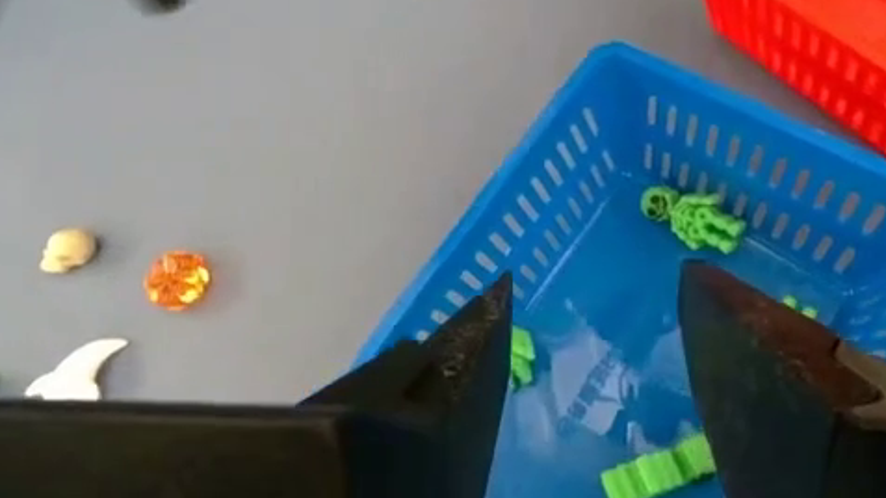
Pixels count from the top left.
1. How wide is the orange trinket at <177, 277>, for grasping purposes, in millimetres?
27
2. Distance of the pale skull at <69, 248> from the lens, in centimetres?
25.6
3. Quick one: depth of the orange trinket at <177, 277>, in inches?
9.5
